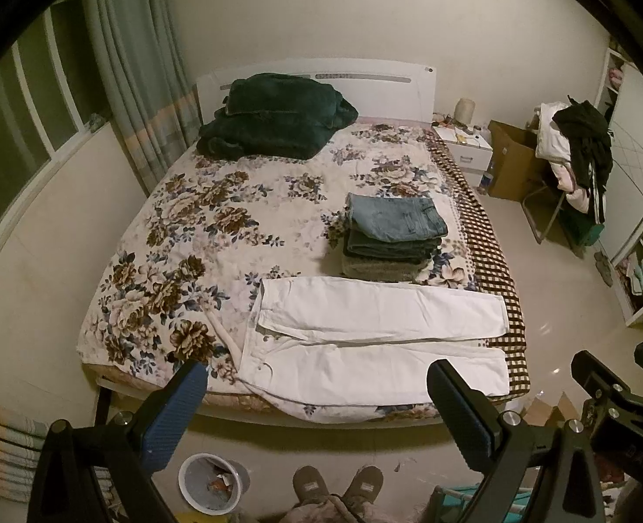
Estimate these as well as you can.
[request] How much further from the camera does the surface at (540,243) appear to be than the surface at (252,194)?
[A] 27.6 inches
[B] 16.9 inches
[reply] B
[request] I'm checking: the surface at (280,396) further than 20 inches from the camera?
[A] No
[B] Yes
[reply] B
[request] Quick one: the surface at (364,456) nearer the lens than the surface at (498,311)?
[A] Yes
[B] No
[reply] B
